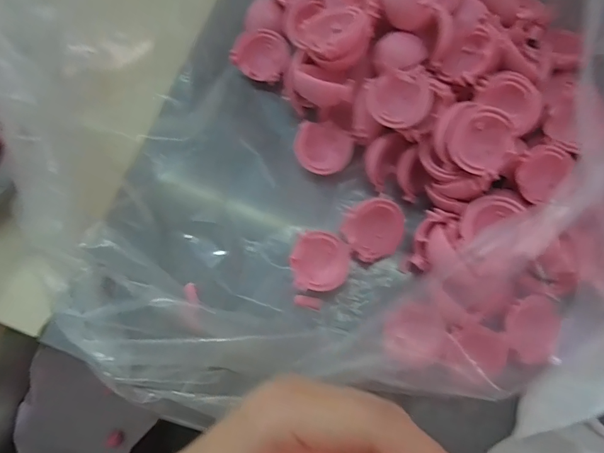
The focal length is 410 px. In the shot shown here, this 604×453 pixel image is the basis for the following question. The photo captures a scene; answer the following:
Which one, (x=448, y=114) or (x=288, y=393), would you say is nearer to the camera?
(x=288, y=393)

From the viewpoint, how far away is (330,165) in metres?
0.218

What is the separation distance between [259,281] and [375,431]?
0.102 meters

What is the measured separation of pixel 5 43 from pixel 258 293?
0.161 m

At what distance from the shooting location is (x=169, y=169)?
0.676 feet

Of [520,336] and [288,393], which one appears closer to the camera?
[288,393]

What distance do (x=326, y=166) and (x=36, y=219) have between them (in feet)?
0.474

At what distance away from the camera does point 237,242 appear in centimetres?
21.6

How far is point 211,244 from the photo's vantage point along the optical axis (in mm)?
213

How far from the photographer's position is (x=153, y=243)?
0.677ft

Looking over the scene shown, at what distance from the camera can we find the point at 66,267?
0.675ft

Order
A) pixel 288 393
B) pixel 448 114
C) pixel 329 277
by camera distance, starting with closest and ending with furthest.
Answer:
1. pixel 288 393
2. pixel 448 114
3. pixel 329 277

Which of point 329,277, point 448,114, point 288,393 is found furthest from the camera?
point 329,277

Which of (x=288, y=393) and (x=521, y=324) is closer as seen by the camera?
(x=288, y=393)

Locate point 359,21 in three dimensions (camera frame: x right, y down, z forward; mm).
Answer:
(27, -97, 189)

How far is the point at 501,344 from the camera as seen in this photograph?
190mm

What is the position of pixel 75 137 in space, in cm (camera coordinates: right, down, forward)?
(-10.8, -4.3, 19.6)

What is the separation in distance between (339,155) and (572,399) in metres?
0.160

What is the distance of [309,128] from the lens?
0.219 m

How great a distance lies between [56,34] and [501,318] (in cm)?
25.9

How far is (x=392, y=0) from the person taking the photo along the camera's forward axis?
7.65 inches

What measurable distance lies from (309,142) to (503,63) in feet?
0.343

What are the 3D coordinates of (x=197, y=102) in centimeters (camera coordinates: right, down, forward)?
(-5.8, -6.9, 22.6)
